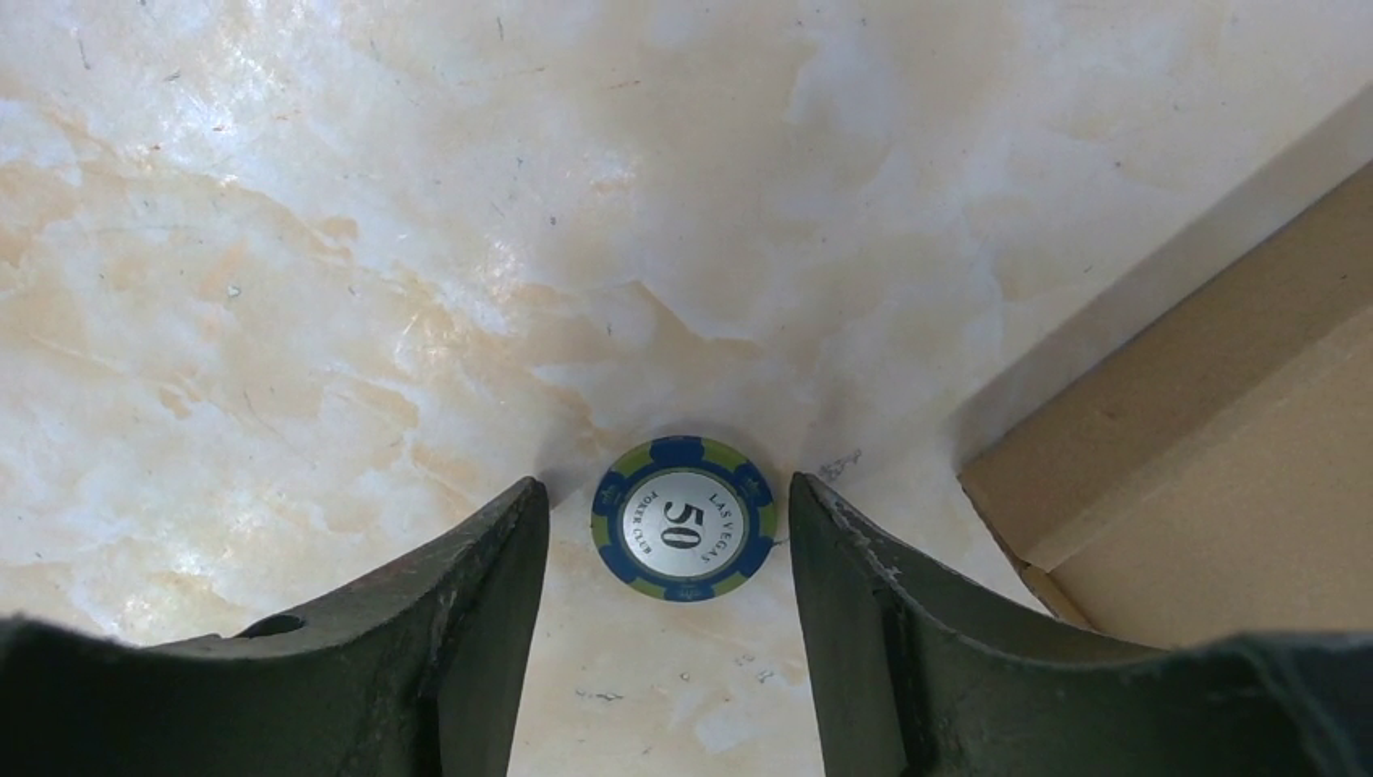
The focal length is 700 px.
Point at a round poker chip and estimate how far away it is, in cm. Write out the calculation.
Pixel: (684, 510)
Endpoints: (591, 518), (776, 518)
Span in the image = 776 - 591 = 185 px
True span ≈ 3.9 cm
Distance = focal length · true span / span in the image = 700 · 3.9 / 185 = 14.8 cm
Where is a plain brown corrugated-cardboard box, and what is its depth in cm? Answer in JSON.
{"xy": [1151, 484], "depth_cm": 11.4}
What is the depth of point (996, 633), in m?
0.071
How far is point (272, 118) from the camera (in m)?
0.125
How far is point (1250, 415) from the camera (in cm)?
10.9
